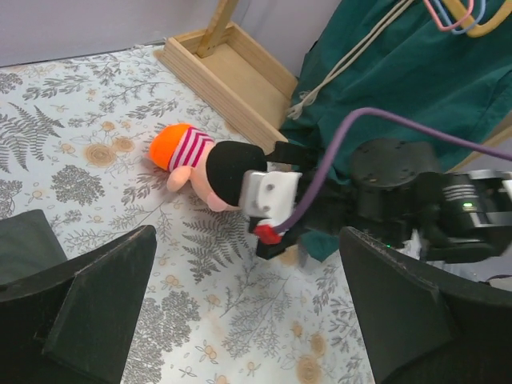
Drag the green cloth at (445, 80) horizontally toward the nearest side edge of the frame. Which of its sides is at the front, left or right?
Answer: right
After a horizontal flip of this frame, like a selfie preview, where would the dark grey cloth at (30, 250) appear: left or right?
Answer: right
